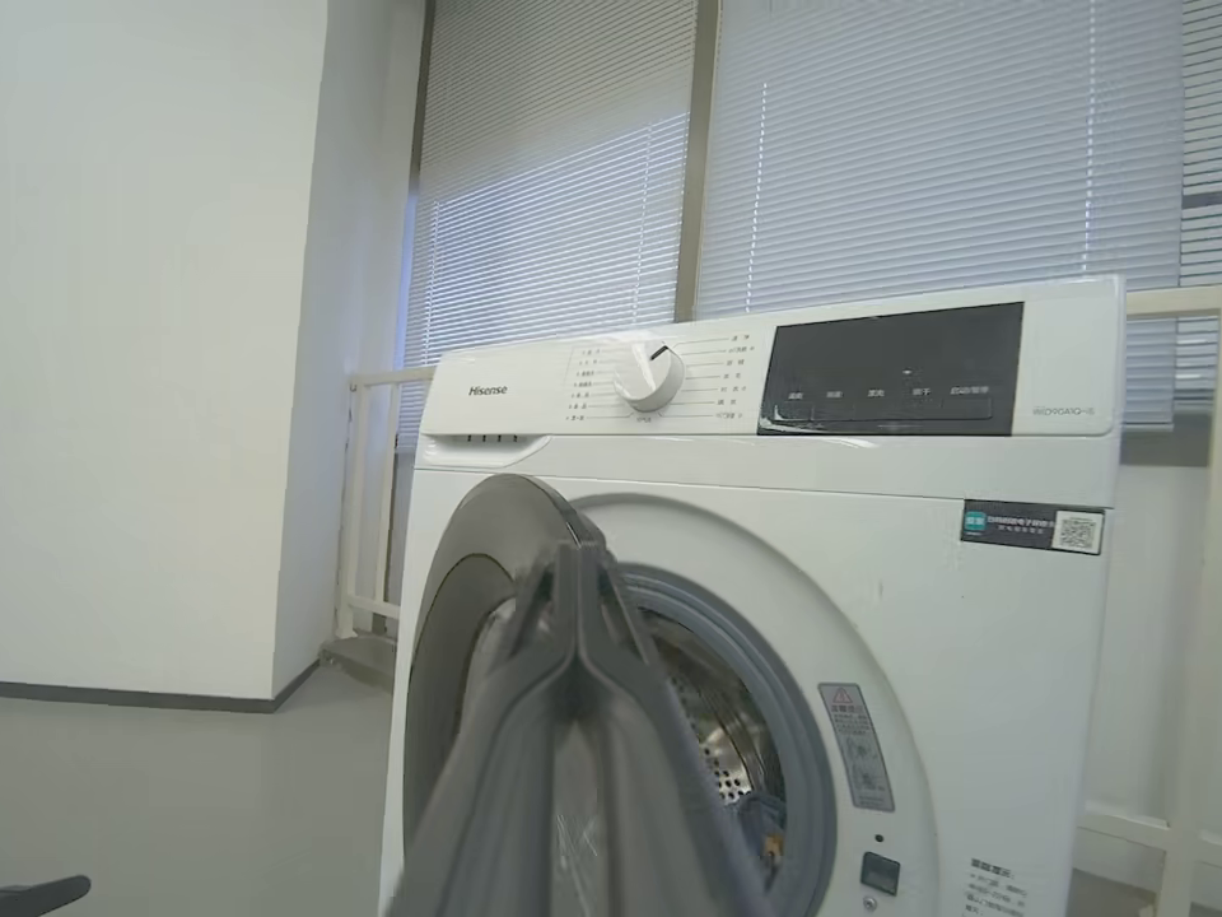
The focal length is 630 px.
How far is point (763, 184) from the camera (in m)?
1.190
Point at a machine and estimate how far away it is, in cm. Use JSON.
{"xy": [836, 462], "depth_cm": 39.7}
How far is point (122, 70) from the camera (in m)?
1.382
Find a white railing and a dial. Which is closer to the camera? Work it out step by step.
White railing: pixel (1175, 836), depth: about 78.7 cm
Dial: pixel (649, 371), depth: about 48.8 cm
Compare the depths: 48.8 < 78.7
Closer to the camera: dial
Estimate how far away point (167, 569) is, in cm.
147.9
